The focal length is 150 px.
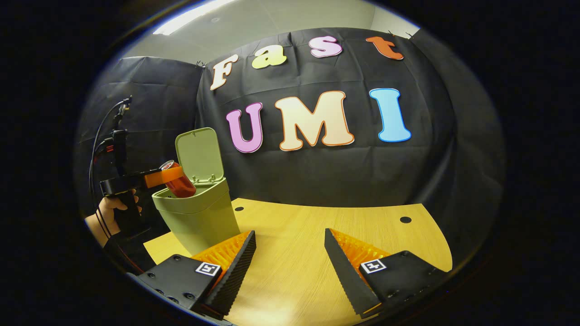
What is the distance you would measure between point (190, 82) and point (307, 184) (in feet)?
4.028

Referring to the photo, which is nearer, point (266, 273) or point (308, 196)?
point (266, 273)

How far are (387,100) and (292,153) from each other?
54.9cm

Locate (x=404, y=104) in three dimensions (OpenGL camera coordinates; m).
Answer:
(0.521, 0.327, -0.450)

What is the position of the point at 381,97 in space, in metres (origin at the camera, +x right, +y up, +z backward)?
(0.411, 0.360, -0.488)

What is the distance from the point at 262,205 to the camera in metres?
0.746

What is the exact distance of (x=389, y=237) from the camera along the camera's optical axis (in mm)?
360

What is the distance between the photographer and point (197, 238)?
0.892 feet

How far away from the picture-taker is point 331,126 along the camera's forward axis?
1.988 feet

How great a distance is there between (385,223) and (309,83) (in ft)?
2.623

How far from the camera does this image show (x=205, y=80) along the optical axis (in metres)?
0.808

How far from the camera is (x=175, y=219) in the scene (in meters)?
0.256

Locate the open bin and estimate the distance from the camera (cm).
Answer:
(199, 217), 26.9 cm

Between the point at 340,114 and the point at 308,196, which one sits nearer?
the point at 340,114

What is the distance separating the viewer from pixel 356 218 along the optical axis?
0.528 m

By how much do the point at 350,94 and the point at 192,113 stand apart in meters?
1.067

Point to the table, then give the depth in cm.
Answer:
(317,235), 46.1 cm

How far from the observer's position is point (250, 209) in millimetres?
717

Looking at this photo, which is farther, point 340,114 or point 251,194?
point 251,194
